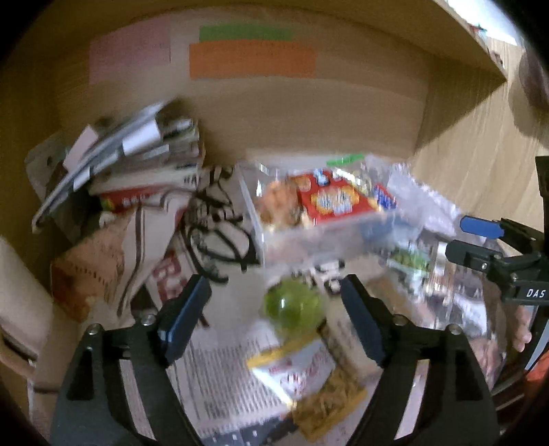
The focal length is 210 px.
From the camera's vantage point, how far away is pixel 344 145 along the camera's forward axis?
404mm

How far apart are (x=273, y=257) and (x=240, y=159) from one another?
0.228 metres

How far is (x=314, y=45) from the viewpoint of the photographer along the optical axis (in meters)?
0.258

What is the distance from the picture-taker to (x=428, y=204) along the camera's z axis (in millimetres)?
372

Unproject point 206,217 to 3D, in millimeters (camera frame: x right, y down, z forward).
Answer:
(-98, -8, 292)

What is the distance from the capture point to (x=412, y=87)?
1.098 feet

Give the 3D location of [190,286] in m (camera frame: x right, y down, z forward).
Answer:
(-0.042, 0.032, 0.096)

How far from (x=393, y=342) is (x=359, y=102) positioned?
1.377 feet

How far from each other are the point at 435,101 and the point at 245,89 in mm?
440

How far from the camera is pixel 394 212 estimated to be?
220 millimetres

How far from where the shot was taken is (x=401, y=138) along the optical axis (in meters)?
0.422

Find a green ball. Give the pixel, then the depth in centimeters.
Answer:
(294, 308), 16.0 centimeters

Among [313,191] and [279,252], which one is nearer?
[279,252]

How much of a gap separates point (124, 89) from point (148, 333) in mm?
355

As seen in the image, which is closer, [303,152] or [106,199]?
[106,199]

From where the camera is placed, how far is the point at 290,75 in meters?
0.290

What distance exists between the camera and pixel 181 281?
219mm

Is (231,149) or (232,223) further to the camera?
(231,149)
